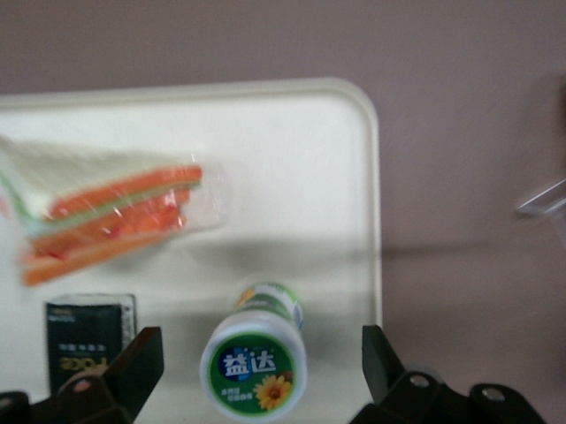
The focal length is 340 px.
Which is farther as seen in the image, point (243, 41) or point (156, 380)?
point (243, 41)

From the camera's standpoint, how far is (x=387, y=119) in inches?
9.65

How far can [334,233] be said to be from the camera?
0.822 ft

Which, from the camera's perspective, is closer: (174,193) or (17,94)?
(174,193)

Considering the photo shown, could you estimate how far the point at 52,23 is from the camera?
0.827 ft

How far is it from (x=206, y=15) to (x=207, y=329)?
234mm

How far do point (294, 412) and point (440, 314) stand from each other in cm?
13.4

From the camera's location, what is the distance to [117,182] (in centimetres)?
18.3

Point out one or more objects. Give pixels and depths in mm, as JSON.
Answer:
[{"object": "green gum", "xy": [255, 358], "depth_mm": 167}, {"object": "cream-white tray", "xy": [292, 159], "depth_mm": 249}]

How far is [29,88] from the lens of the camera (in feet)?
0.840

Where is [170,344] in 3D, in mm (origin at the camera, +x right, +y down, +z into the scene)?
(-90, 102, 261)

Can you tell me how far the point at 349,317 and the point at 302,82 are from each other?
17.6 cm

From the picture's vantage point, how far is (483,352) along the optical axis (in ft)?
0.826

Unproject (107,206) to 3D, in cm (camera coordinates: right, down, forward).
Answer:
(-9.5, -0.3, 17.9)

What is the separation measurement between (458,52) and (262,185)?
0.169 metres

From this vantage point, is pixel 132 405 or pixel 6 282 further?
pixel 6 282

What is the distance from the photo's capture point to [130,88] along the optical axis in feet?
0.828

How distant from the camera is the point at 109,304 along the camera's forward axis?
239 mm
